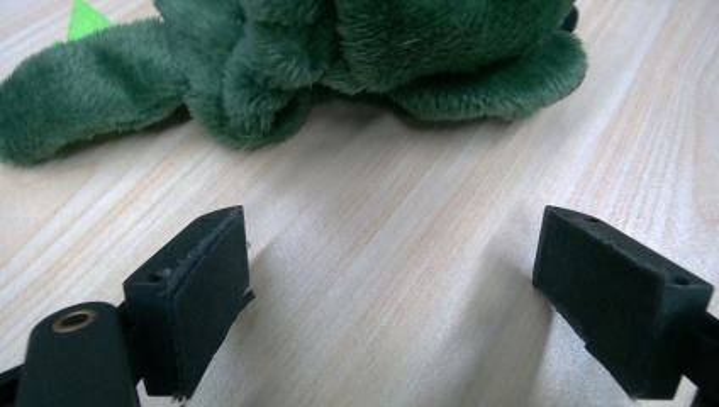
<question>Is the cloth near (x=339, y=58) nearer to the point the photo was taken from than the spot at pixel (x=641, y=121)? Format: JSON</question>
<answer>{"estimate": true}</answer>
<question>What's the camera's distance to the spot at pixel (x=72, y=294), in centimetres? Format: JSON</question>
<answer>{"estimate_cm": 10.0}</answer>
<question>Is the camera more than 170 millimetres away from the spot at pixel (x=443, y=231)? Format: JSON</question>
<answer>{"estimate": false}</answer>
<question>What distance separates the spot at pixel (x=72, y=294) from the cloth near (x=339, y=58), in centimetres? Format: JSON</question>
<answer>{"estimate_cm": 9.8}</answer>
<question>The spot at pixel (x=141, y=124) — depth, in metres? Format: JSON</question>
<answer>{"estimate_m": 0.119}</answer>
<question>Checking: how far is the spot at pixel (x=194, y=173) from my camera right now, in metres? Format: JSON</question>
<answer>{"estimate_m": 0.118}</answer>
